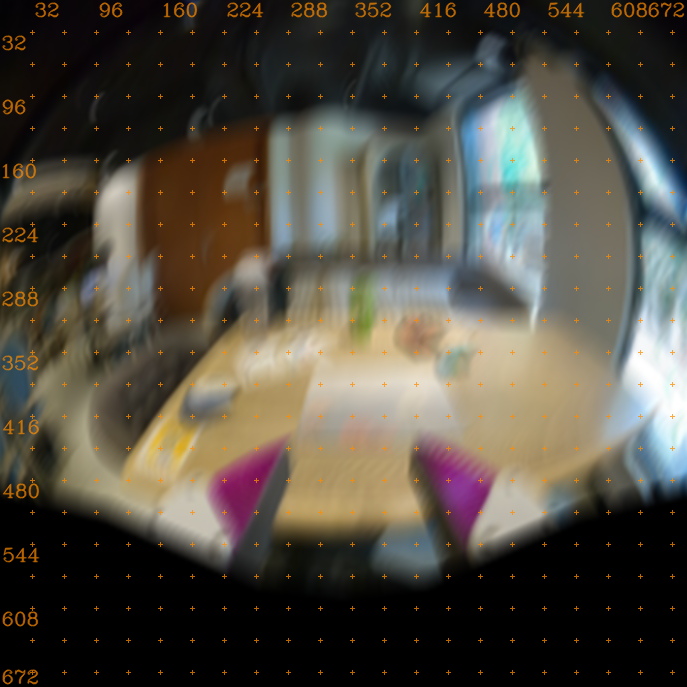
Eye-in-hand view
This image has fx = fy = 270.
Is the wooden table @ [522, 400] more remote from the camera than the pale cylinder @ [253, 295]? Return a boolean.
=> False
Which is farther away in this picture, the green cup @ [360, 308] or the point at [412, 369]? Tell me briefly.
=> The green cup @ [360, 308] is more distant.
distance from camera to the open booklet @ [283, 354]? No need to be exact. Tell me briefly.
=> Around 631 mm.
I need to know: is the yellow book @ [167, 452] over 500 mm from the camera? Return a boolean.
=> False
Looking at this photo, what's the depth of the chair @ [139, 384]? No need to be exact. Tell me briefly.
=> 689 mm, roughly.
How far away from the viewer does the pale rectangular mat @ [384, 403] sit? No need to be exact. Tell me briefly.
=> It's 444 mm away.
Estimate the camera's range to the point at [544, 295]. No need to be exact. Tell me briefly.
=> 1208 mm, roughly.
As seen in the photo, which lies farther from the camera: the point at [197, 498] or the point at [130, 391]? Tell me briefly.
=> The point at [130, 391] is deeper.
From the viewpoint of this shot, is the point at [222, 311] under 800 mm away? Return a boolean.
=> False
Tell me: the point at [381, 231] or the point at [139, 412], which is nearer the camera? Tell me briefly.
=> The point at [139, 412], it seems.
